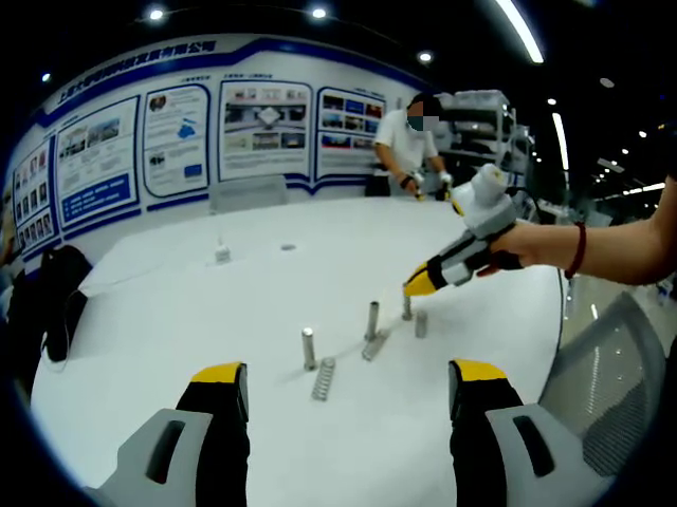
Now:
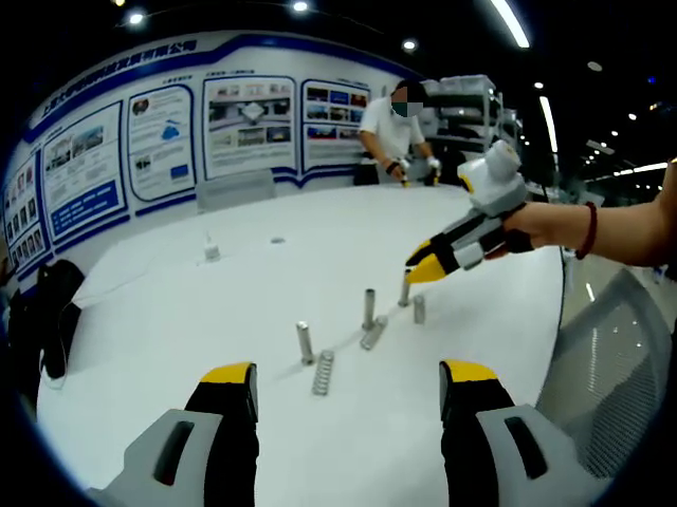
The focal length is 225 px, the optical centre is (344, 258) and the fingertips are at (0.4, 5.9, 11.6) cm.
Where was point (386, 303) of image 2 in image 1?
[389, 316]
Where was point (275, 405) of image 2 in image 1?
[275, 407]
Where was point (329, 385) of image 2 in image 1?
[329, 391]
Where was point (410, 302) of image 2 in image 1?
[413, 316]
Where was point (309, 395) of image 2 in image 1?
[309, 400]
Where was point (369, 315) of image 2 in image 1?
[372, 327]
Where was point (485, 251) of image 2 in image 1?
[472, 270]
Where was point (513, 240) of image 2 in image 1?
[500, 260]
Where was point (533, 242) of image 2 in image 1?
[522, 262]
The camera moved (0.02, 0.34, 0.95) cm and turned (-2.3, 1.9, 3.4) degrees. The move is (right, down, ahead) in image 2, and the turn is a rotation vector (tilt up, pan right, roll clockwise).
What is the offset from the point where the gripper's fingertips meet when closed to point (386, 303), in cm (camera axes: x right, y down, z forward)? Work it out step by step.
Match in image 1: (389, 316)
Lens distortion: small
Without the rotation = (389, 316) rotated by (2.3, -1.9, -3.4) degrees = (384, 304)
Shift in x = 384 - 386 = -2 px, too small to triangulate
Depth ≈ 32.8 cm
Right of the camera ≈ 6.4 cm
Down from the camera ≈ 6.7 cm
Offset = (right, down, depth) - fingertips = (6.4, 6.7, 32.8) - (0.4, 5.9, 11.6) = (6.0, 0.8, 21.2) cm
Would the fingertips close on that exact spot? no
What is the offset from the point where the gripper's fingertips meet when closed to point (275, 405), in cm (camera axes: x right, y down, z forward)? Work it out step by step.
Match in image 1: (275, 407)
Lens distortion: too large to triangulate
Depth ≈ 18.0 cm
Right of the camera ≈ -6.8 cm
Down from the camera ≈ 14.5 cm
Offset = (right, down, depth) - fingertips = (-6.8, 14.5, 18.0) - (0.4, 5.9, 11.6) = (-7.2, 8.6, 6.4) cm
Would the fingertips close on that exact spot? no
